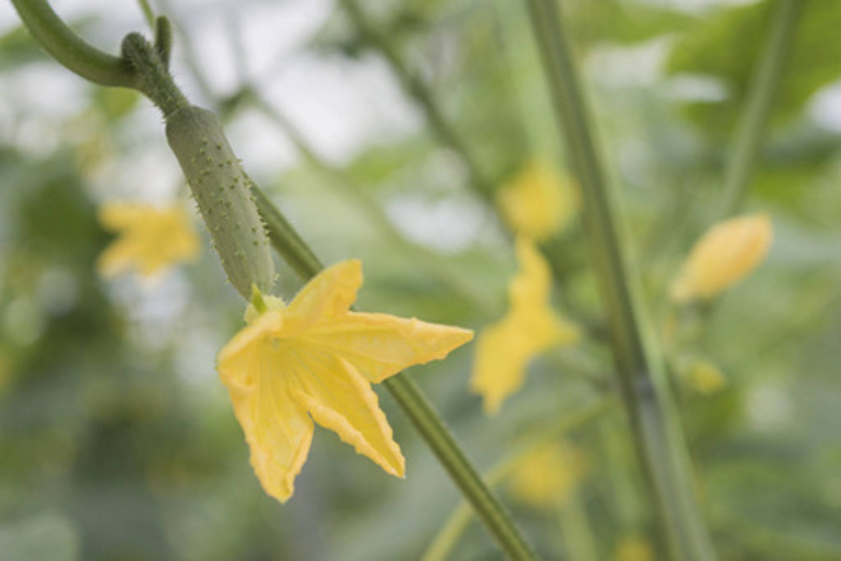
(1) What is the longest measurement of the yellow petal near [266, 408]?
Solution: 27 mm
(2) I'd like to know the width of the small green cucumber near [223, 197].
Solution: 9 mm
(3) How much does the small green cucumber near [223, 197] measure along its longest side?
Solution: 31 mm
